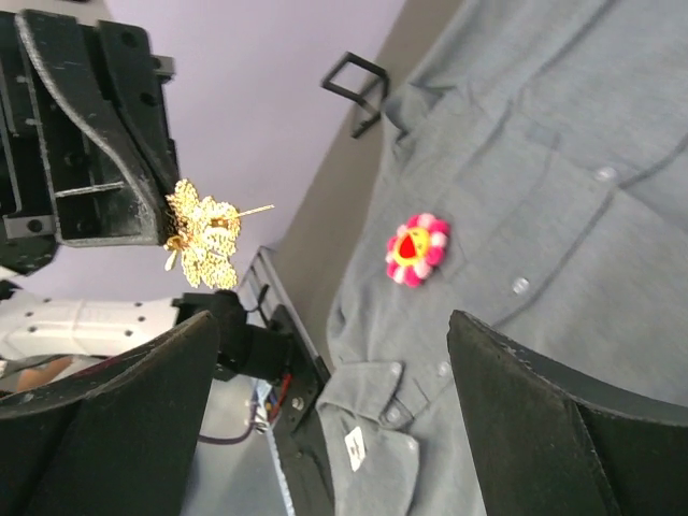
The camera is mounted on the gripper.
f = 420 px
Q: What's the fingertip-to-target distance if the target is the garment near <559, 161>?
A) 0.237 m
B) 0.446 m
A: A
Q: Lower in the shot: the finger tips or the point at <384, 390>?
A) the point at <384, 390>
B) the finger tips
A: A
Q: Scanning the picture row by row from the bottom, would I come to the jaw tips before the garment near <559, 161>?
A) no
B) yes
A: B
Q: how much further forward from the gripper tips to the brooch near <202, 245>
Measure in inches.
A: 0.6 in.
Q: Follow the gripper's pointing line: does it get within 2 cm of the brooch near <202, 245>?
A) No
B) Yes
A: A
